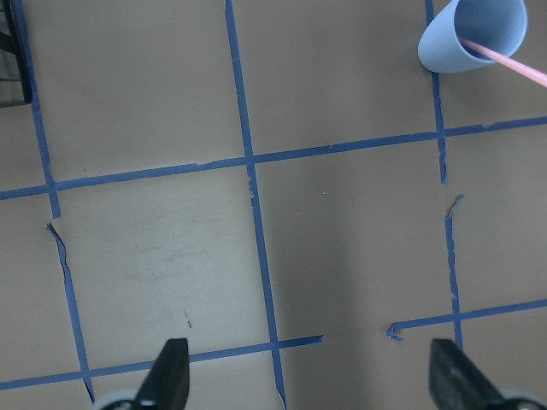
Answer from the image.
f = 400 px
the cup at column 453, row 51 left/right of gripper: Right
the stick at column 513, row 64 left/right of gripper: Right
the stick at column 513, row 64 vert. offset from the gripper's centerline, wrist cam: Up 17 centimeters
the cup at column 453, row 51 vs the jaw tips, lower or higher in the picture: Higher
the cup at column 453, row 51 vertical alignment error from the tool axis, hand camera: Up 19 centimeters
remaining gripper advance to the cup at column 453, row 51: 27 centimeters
